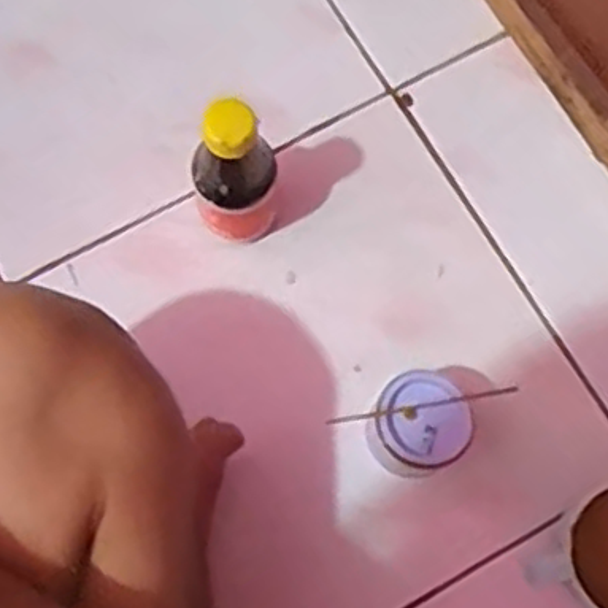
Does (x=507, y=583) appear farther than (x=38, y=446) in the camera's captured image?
Yes

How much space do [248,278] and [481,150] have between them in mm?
184

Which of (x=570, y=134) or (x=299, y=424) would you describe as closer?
(x=299, y=424)

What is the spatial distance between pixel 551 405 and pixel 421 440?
0.110m

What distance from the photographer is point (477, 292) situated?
2.065 ft

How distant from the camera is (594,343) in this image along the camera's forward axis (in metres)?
0.637

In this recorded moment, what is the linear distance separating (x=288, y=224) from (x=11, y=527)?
0.307 metres

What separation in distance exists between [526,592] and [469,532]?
47mm

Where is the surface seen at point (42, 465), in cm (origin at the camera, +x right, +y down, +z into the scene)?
(-10.9, 6.7, 39.7)

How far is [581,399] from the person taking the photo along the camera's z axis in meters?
0.619

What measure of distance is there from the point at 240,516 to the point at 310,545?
0.152 feet

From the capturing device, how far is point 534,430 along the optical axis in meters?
0.607

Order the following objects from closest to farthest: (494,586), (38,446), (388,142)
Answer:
1. (38,446)
2. (494,586)
3. (388,142)

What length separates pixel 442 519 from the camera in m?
0.589

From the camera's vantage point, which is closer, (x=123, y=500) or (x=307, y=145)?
(x=123, y=500)

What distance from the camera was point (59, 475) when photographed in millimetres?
398

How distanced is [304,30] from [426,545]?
397mm

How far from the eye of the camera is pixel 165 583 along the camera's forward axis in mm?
410

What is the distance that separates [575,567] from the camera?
53.0 cm

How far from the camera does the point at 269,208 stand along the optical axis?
2.082 feet

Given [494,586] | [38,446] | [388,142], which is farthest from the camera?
[388,142]

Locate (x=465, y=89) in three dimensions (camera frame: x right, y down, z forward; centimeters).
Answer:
(11.3, -15.0, 66.3)

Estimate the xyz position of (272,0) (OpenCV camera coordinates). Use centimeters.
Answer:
(-2.5, -24.0, 74.0)
